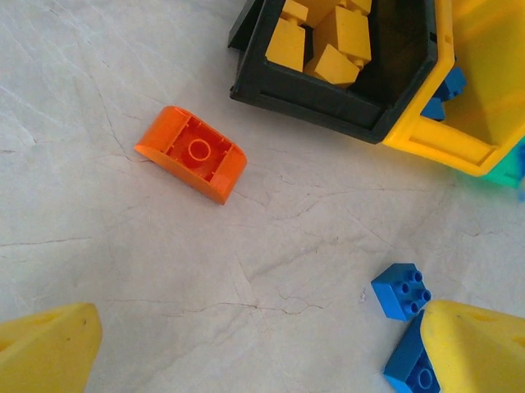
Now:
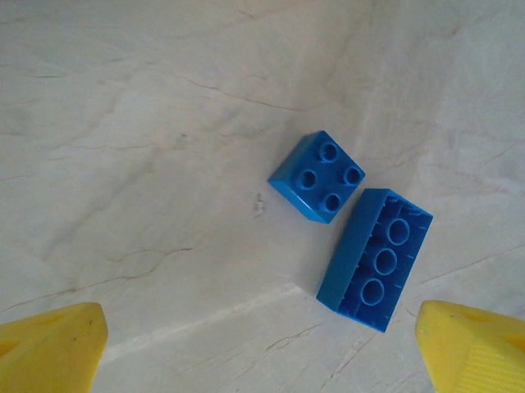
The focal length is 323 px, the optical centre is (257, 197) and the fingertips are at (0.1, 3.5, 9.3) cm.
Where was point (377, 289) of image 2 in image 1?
[428, 378]
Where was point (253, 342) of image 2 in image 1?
out of view
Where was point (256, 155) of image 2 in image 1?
[368, 265]
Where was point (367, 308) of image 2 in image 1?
[419, 390]
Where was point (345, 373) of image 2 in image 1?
out of view
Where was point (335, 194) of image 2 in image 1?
[416, 303]
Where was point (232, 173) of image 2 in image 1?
[354, 270]
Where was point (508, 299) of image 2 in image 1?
out of view
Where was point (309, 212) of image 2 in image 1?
[395, 310]
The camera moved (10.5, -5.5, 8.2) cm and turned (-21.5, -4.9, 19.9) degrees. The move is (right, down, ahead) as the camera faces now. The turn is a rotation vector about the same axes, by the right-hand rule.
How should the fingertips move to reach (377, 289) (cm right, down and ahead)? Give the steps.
Match in image 1: (428, 378)
Lens distortion: small
Corrected for the turn = (428, 378) rotated by (21.5, 4.9, -19.9) degrees = (477, 181)
Shift in y = 181 − 289 = -108 px
Pixels from centre = 181 − 197 = -16 px
Depth = (focal length × move down − pixels from centre × move ahead) ÷ shift = (323 × (-5.5) − (-16) × 8.2) ÷ (-108) = (-1776.5 − (-131.2)) ÷ (-108) = -1645.3 ÷ (-108) = 15.2 cm
Right of the camera = (x − centre x) × depth ÷ focal length = (377 − 257) × 15.2 ÷ 323 = 5.6 cm
Down from the camera = (y − centre y) × depth ÷ focal length = (289 − 197) × 15.2 ÷ 323 = 4.3 cm
From the fingertips = (right, down, depth) − fingertips = (5.6, 4.3, 15.2) − (0.1, 3.5, 9.3) = (5.5, 0.8, 5.9) cm
Would the fingertips close on that exact spot? no
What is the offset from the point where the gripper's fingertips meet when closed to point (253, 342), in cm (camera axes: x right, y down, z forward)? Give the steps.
Match in image 1: out of view, so can't triangulate
Estimated depth ≈ 16.1 cm
Right of the camera = (x − centre x) × depth ÷ focal length = (253 − 257) × 16.1 ÷ 323 = -0.2 cm
Down from the camera = (y − centre y) × depth ÷ focal length = (342 − 197) × 16.1 ÷ 323 = 7.2 cm
From the fingertips = (right, down, depth) − fingertips = (-0.2, 7.2, 16.1) − (0.1, 3.5, 9.3) = (-0.3, 3.7, 6.8) cm
Would the fingertips close on that exact spot? no
